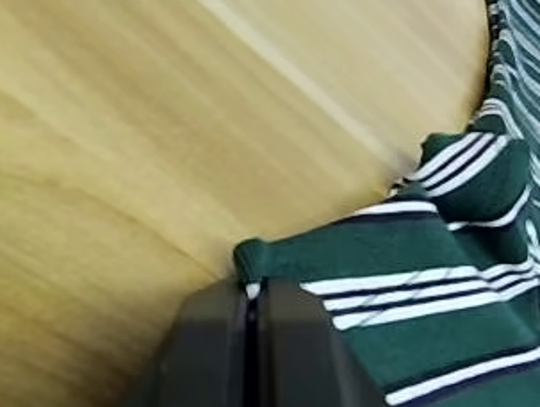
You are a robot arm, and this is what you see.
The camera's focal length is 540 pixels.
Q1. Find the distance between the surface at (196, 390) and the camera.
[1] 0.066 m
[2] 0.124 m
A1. 1

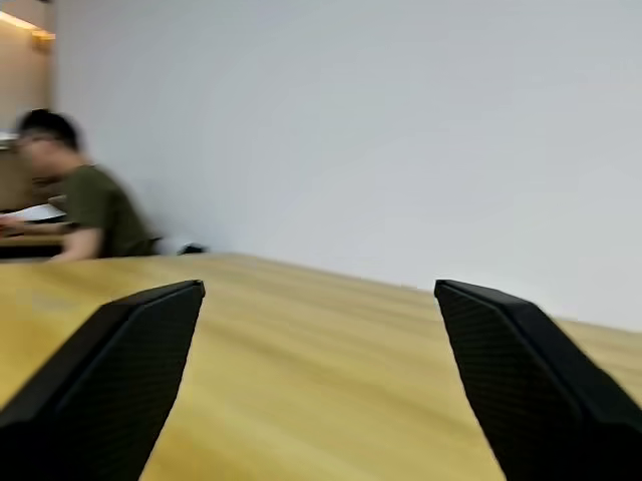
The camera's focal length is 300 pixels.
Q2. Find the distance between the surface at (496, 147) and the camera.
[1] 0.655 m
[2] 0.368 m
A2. 1

